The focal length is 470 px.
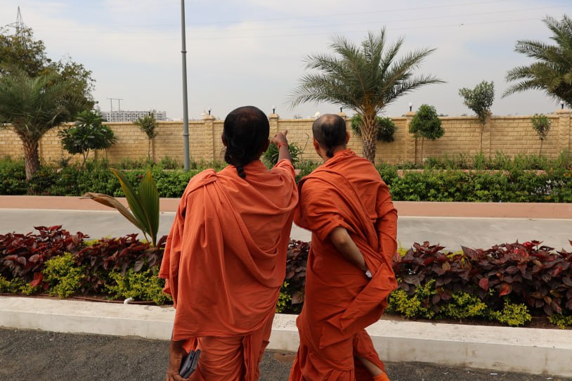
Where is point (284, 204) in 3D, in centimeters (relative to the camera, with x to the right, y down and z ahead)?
(0, 5, 184)

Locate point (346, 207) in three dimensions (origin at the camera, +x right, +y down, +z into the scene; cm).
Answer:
(27, 7, 209)

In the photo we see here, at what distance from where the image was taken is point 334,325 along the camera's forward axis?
2.15 meters

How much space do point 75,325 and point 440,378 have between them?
2407 mm

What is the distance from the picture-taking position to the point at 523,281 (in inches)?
121

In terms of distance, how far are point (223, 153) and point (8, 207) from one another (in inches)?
389

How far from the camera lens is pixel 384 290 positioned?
7.02 ft

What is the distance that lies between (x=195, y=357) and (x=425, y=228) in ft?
20.4

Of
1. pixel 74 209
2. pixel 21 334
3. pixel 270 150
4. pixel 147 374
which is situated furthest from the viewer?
pixel 270 150

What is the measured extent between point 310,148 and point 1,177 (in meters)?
11.5

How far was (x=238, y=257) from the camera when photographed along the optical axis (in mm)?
1719

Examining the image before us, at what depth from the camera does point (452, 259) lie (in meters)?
3.42

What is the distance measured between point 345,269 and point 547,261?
1.83 metres

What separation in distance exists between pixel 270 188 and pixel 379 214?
0.70 m

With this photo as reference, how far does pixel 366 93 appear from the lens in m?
11.7

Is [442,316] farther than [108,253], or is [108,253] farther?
[108,253]

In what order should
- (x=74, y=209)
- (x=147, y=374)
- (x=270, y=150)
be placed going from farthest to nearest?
(x=270, y=150) → (x=74, y=209) → (x=147, y=374)

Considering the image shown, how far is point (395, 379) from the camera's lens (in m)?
2.71

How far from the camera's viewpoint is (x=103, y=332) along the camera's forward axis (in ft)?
10.8

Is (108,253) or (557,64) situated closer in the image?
(108,253)

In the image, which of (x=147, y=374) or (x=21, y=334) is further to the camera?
(x=21, y=334)

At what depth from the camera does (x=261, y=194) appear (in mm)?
1720

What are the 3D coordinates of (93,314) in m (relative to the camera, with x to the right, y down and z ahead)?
(-1.33, 0.85, 3.30)
